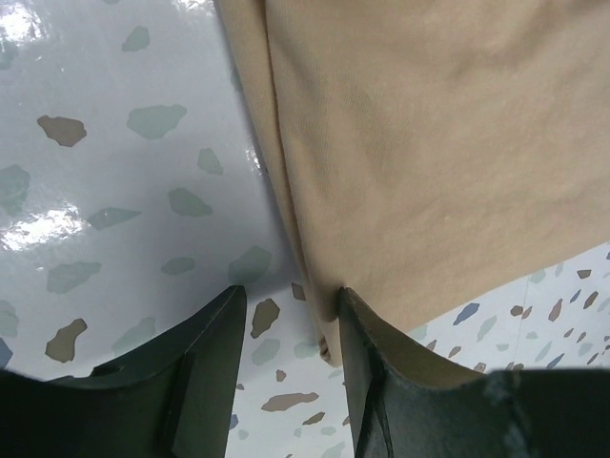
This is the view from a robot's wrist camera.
the point at column 338, row 373 minus the point at column 218, row 233 depth: 6.2 cm
closer to viewer the point at column 507, row 62 vs the point at column 178, row 78: the point at column 178, row 78
sensor-to-point at column 361, row 337 distance: 9.3 cm
